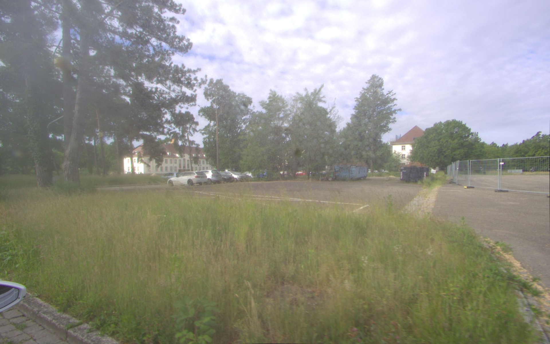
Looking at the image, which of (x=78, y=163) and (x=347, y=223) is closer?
(x=347, y=223)

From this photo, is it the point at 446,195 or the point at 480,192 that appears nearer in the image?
the point at 446,195

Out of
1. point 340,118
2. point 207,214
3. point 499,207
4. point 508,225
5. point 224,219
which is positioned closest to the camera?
point 207,214

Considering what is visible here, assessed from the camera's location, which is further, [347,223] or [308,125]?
[308,125]

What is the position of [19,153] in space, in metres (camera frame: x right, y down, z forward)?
(-28.17, -2.55, 31.01)

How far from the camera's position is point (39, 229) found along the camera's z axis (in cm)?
504

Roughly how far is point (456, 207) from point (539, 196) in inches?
306

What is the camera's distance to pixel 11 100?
733 inches

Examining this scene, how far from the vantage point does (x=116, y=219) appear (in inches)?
174

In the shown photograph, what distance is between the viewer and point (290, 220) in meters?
5.32

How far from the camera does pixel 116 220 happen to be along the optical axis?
4.30 meters

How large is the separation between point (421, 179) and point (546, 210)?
18.8 meters

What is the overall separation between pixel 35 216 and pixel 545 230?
11.4 meters

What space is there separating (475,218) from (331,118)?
2401 centimetres

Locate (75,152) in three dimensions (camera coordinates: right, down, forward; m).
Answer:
(-11.31, -1.38, 15.93)

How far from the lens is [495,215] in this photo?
357 inches

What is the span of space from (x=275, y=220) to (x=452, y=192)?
16.7 meters

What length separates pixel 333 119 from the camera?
30.5 m

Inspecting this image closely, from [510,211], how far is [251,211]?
9952 mm

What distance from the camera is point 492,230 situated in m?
7.00

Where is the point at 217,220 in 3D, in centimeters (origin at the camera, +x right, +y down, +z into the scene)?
(-119, 85, 578)

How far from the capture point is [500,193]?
17092 mm

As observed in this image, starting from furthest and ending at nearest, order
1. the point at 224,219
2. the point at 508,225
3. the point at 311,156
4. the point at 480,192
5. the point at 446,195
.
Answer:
the point at 311,156 → the point at 480,192 → the point at 446,195 → the point at 508,225 → the point at 224,219
